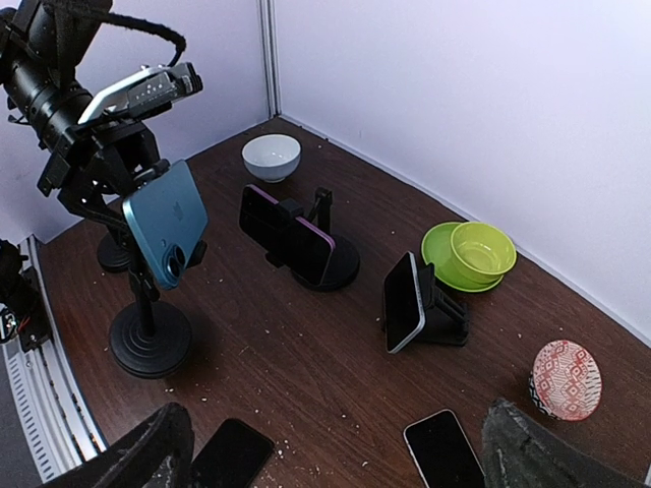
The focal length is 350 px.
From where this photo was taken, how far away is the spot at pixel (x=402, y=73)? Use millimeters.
599 mm
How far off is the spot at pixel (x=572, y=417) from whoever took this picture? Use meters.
0.322 m
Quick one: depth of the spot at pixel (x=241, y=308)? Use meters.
0.497 m
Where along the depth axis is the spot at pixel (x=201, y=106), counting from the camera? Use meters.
0.780 m
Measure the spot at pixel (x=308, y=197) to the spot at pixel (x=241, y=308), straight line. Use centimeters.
26.9 cm
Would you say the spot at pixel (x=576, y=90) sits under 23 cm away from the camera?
No
